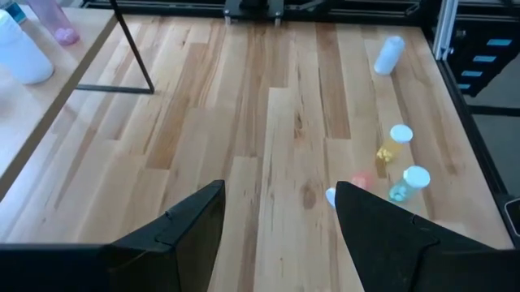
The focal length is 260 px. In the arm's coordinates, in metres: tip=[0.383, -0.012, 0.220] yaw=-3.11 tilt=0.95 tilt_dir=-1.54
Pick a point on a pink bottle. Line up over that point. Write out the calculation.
Pink bottle: pixel (58, 27)
Spot straight below the gripper: (272, 279)
Gap right in the picture ≈ -0.235 m
Gap up in the picture ≈ 0.228 m
Picture right, in the arm's axes = (cos(yaw), sin(yaw)) = (cos(-3.11), sin(-3.11)) = (-1.000, -0.032)
Picture up, in the arm's axes = (-sin(yaw), cos(yaw)) = (0.032, -1.000)
Move = gap right × picture right + gap up × picture up = -0.235 × (-1.000, -0.032) + 0.228 × (0.032, -1.000) = (0.242, -0.220) m
Goal = tip + move = (0.383, -0.012) + (0.242, -0.220) = (0.625, -0.232) m
Distance to move = √(0.242² + (-0.220)²) = 0.327 m
Already lined up (within 0.02 m)? 0.327 ≥ 0.02, so no
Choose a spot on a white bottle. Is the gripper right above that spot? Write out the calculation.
White bottle: pixel (392, 49)
Spot straight below the gripper: (272, 279)
Gap right in the picture ≈ 0.209 m
Gap up in the picture ≈ 0.341 m
Picture right, in the arm's axes = (cos(yaw), sin(yaw)) = (cos(-3.11), sin(-3.11)) = (-1.000, -0.032)
Picture up, in the arm's axes = (-sin(yaw), cos(yaw)) = (0.032, -1.000)
Move = gap right × picture right + gap up × picture up = 0.209 × (-1.000, -0.032) + 0.341 × (0.032, -1.000) = (-0.198, -0.348) m
Goal = tip + move = (0.383, -0.012) + (-0.198, -0.348) = (0.185, -0.360) m
Distance to move = √((-0.198)² + (-0.348)²) = 0.400 m
Lined up (within 0.02 m)? 0.400 ≥ 0.02, so no
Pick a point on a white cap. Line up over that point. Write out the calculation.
White cap: pixel (416, 174)
Spot straight below the gripper: (272, 279)
Gap right in the picture ≈ 0.169 m
Gap up in the picture ≈ 0.102 m
Picture right, in the arm's axes = (cos(yaw), sin(yaw)) = (cos(-3.11), sin(-3.11)) = (-1.000, -0.032)
Picture up, in the arm's axes = (-sin(yaw), cos(yaw)) = (0.032, -1.000)
Move = gap right × picture right + gap up × picture up = 0.169 × (-1.000, -0.032) + 0.102 × (0.032, -1.000) = (-0.166, -0.107) m
Goal = tip + move = (0.383, -0.012) + (-0.166, -0.107) = (0.217, -0.119) m
Distance to move = √((-0.166)² + (-0.107)²) = 0.197 m
Already lined up (within 0.02 m)? 0.197 ≥ 0.02, so no
